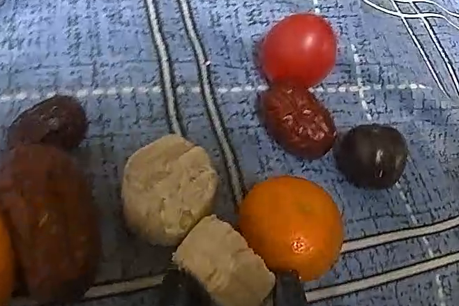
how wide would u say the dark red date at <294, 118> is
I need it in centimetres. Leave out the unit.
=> 2.1
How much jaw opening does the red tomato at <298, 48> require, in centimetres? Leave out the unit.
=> 3.0
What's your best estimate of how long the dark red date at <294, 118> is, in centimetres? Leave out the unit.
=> 3.1
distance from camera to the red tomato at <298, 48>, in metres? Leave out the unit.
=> 0.156
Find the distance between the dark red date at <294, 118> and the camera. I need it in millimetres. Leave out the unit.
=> 151
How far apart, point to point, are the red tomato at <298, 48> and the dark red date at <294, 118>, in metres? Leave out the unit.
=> 0.028
